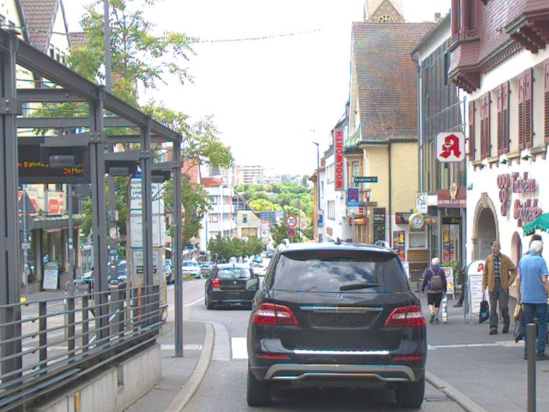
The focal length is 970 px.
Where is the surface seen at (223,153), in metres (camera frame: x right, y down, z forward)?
(-0.96, -0.95, 18.38)

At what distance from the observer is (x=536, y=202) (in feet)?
62.2

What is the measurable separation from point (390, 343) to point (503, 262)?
10.4 meters

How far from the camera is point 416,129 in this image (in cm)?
5346

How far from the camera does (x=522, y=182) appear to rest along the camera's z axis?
65.2 feet

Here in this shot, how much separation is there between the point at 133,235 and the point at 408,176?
34.0 meters

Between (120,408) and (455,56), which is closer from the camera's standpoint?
(120,408)

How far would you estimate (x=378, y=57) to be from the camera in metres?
56.3

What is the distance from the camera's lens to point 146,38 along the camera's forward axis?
20399 millimetres

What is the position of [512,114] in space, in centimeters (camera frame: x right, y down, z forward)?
(529, -194, 2146)

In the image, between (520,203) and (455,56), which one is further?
(455,56)

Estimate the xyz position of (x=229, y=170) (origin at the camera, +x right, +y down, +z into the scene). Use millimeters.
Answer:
(-953, -723, 20776)

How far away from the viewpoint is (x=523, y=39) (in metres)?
19.1

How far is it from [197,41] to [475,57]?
24.7 ft

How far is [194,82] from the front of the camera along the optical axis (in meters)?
20.3

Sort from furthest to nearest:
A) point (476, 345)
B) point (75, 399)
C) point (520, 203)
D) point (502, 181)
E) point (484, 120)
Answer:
point (484, 120)
point (502, 181)
point (520, 203)
point (476, 345)
point (75, 399)

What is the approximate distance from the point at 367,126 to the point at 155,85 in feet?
108

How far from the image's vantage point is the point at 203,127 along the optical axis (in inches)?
843

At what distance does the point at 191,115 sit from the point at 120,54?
3.48m

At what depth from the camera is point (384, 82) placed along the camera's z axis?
181 ft

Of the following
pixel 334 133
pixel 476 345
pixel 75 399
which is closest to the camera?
pixel 75 399

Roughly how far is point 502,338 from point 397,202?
116ft

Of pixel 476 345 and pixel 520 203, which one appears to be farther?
pixel 520 203
